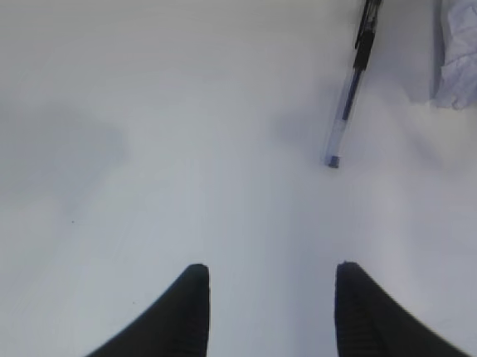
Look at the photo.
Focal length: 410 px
Operator: Is 500 mm more than the distance from the fingertips to the pen seen at (x=369, y=18)?
Robot: yes
